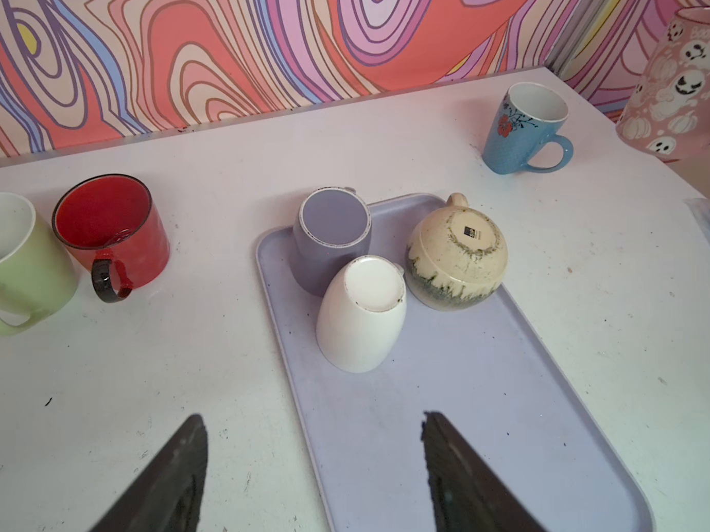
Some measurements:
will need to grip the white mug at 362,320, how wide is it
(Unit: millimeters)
73 millimeters.
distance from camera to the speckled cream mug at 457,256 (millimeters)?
335 millimeters.
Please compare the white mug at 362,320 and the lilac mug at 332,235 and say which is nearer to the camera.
The white mug.
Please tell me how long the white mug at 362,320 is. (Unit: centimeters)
11.6 centimeters.
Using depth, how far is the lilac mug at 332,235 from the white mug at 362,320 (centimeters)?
8.7 centimeters.
